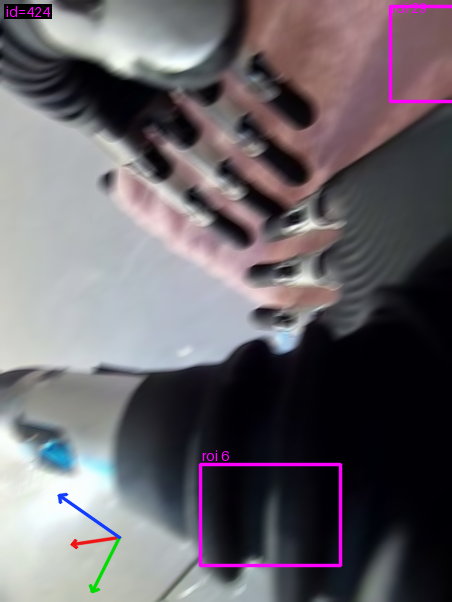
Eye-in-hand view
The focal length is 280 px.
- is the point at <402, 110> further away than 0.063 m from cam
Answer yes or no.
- yes
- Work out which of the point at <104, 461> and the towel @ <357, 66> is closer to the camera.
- the point at <104, 461>
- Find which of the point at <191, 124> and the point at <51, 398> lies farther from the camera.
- the point at <191, 124>
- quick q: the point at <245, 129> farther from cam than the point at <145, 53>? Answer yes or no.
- yes
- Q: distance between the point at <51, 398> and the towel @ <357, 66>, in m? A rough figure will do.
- 0.23 m
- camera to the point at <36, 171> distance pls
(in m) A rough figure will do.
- 0.44 m
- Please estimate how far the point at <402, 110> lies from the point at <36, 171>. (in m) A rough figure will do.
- 0.48 m
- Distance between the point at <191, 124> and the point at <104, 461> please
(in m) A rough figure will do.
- 0.14 m
